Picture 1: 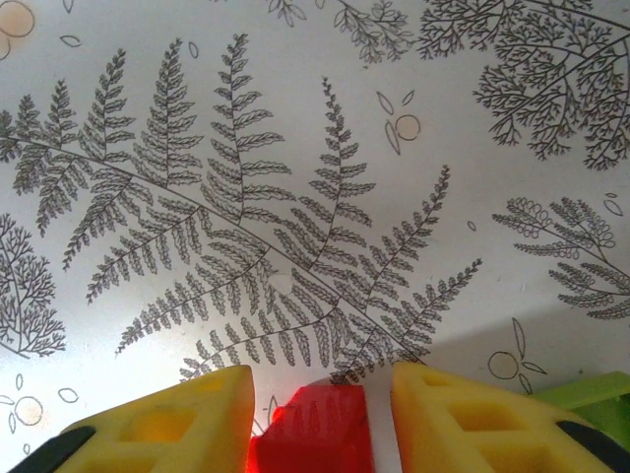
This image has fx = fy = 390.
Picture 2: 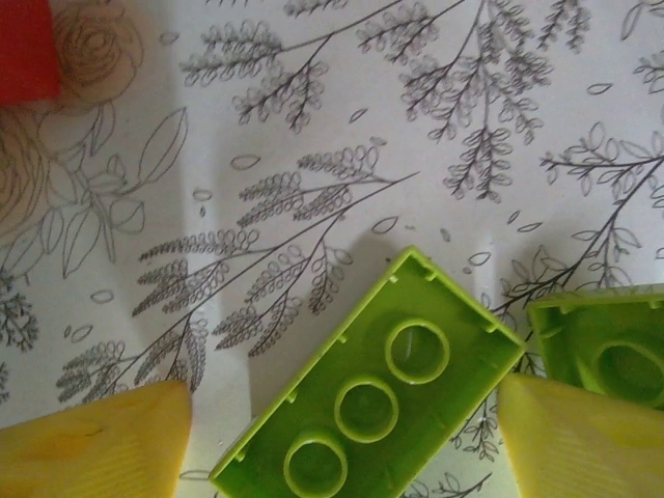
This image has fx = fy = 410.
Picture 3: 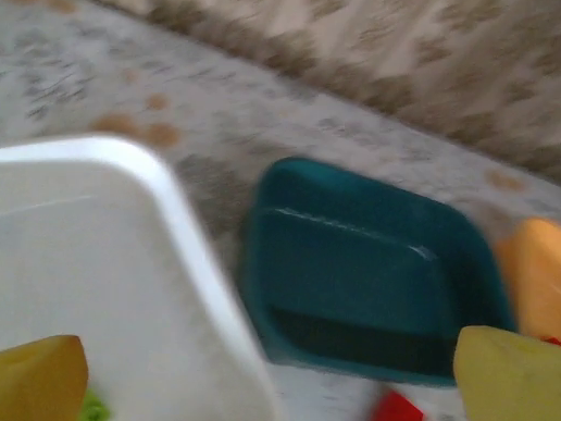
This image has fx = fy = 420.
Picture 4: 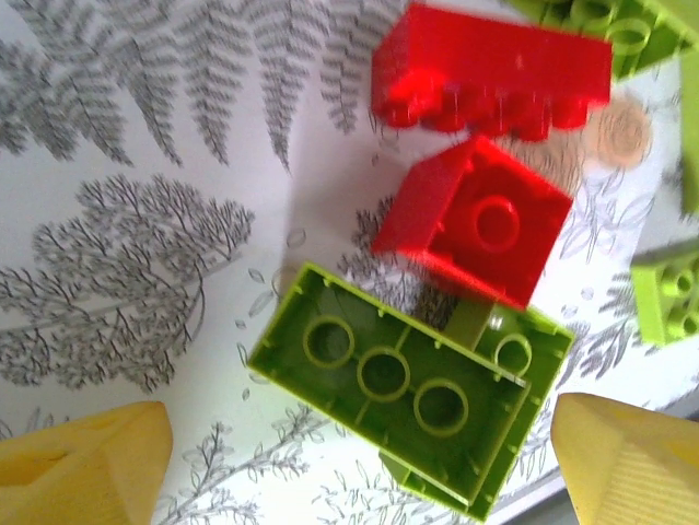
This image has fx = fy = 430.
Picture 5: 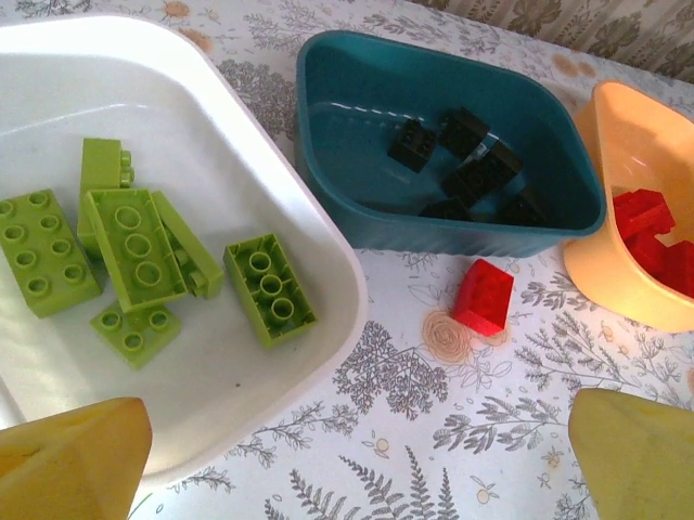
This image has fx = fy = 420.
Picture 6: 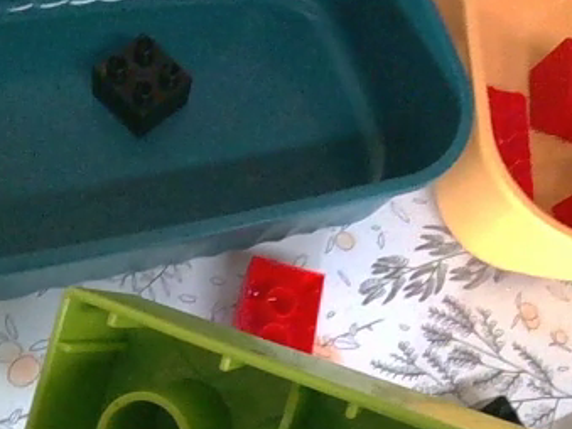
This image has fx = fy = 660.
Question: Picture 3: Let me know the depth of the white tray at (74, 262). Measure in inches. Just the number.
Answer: 11.4

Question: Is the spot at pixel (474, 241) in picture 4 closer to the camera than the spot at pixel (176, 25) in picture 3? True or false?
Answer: true

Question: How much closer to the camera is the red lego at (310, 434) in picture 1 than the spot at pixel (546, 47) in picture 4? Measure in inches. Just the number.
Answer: 1.2

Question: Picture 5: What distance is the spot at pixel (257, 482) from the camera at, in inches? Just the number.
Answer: 8.9

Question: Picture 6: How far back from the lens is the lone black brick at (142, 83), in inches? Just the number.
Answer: 11.3

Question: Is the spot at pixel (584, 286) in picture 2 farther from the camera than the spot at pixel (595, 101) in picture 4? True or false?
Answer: false

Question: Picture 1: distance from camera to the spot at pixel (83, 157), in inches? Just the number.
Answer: 4.6

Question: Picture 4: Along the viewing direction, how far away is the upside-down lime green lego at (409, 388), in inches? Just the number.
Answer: 4.3

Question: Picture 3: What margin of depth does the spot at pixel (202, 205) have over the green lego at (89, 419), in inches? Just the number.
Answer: 5.1

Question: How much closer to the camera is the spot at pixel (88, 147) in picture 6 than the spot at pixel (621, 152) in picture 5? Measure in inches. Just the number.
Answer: 7.3

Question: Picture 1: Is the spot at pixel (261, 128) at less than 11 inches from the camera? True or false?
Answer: true

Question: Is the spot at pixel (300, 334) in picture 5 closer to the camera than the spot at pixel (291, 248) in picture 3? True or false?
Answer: true

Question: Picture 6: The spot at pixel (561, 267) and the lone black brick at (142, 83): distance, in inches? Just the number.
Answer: 8.1

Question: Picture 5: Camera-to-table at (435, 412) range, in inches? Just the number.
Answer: 10.9

